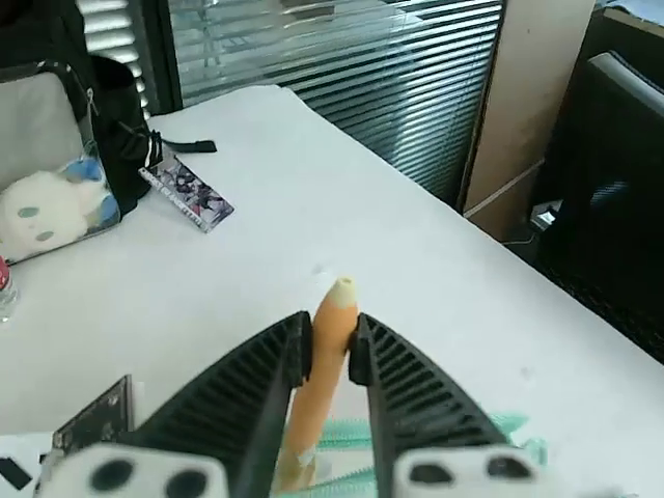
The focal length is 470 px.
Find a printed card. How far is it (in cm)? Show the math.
Location: (188, 192)
Edge pixels: (157, 164), (220, 222)
Apparent size = sqrt((220 - 157)^2 + (222 - 164)^2) = 86 px
True size: about 9.6 cm
Depth = focal length * true size / apparent size = 470 * 9.6 / 86 = 52.5 cm
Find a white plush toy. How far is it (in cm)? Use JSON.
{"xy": [42, 214], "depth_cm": 42.9}
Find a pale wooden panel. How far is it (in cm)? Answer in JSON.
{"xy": [519, 94], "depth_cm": 114.9}
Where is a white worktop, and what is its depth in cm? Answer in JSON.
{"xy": [436, 270], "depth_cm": 51.3}
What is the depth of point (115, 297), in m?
0.445
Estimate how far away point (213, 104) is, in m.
0.705
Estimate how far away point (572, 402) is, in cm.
41.9
